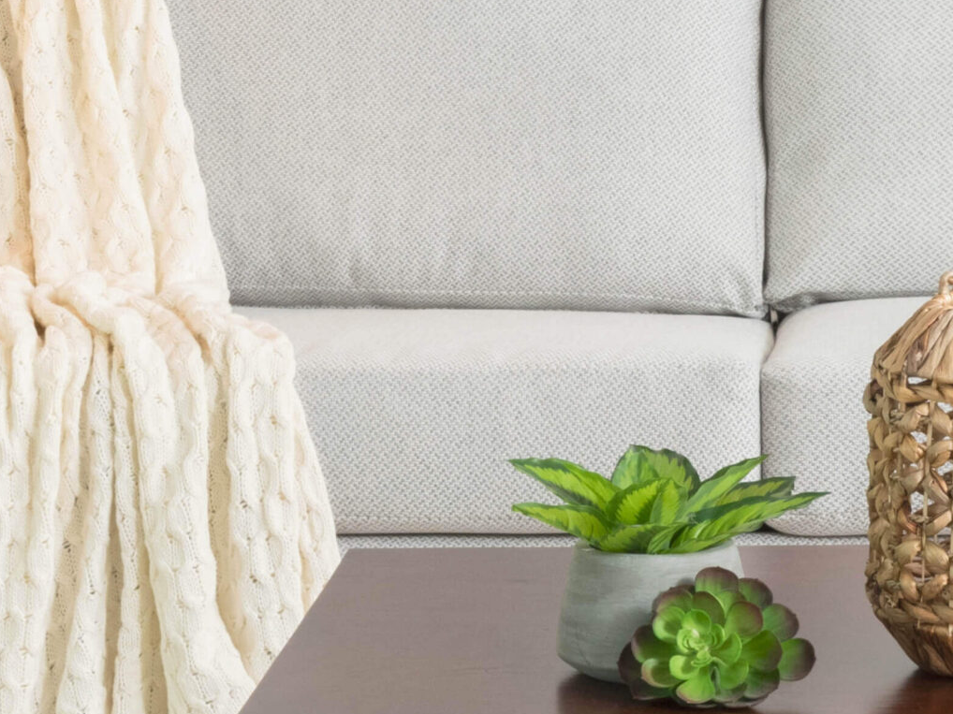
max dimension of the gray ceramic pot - 0.13 m
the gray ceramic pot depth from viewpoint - 1.68 m
